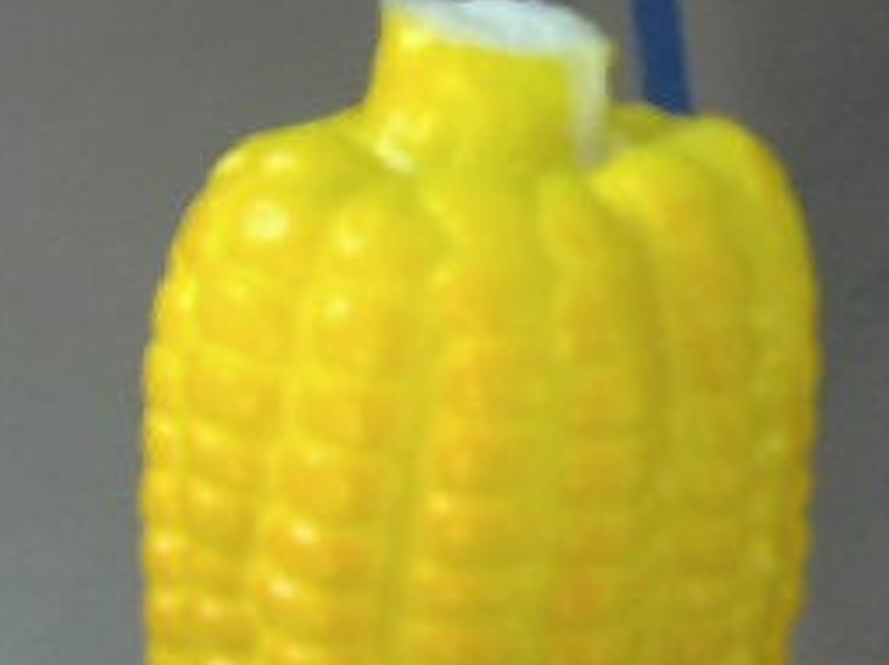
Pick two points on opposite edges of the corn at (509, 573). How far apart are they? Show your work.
Real size ≈ 4.6 cm
Opposite edges: (145, 573), (799, 573)
Size in pixels = 799 − 145 = 654 px
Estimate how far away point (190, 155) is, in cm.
32.9
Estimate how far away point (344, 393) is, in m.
0.100
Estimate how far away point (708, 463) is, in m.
0.106
